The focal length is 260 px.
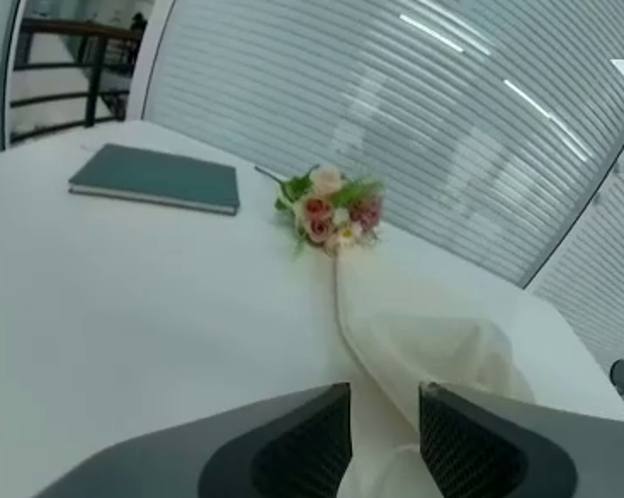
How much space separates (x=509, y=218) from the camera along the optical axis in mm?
483

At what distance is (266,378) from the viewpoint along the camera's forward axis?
0.181 meters

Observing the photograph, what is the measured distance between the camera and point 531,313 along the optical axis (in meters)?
0.416

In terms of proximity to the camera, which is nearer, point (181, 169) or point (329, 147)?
point (181, 169)

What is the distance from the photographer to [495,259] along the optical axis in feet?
1.749

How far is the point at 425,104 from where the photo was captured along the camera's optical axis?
0.431 m

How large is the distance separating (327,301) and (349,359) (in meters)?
0.072

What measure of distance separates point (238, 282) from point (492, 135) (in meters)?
0.540

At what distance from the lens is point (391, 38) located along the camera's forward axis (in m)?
0.392

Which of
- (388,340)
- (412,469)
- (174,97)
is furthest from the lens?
(174,97)

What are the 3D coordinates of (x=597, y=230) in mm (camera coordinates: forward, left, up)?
(411, -744, 59)

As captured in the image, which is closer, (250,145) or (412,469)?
(412,469)

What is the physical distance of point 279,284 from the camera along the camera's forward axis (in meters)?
0.270

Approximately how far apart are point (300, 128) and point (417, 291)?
39.4 cm

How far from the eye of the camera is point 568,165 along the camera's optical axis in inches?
15.24

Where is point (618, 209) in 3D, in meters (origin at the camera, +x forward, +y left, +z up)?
(0.368, -0.792, 0.118)

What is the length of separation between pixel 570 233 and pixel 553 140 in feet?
0.825

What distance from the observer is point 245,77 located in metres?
0.485

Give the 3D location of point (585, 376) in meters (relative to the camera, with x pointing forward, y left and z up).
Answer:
(0.267, -0.488, -0.246)

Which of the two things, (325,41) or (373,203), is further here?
(325,41)

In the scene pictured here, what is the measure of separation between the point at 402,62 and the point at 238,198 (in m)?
0.390

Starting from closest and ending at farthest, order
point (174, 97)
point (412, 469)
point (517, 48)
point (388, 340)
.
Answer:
1. point (412, 469)
2. point (388, 340)
3. point (517, 48)
4. point (174, 97)

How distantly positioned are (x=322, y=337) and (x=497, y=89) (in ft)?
1.826
